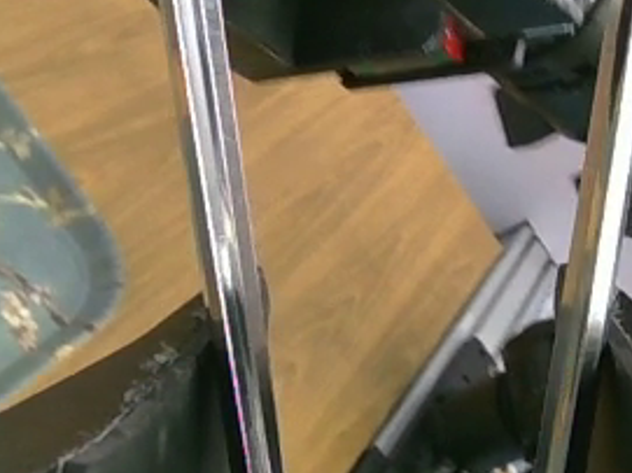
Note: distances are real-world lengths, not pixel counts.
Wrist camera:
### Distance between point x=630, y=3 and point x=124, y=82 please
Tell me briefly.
53.3 centimetres

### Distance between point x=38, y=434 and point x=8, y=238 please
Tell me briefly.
42.7 centimetres

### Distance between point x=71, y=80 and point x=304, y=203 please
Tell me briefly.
19.7 centimetres

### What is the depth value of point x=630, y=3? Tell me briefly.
Somewhere near 10.5 centimetres.

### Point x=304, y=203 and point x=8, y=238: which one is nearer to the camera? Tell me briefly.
That's point x=8, y=238.

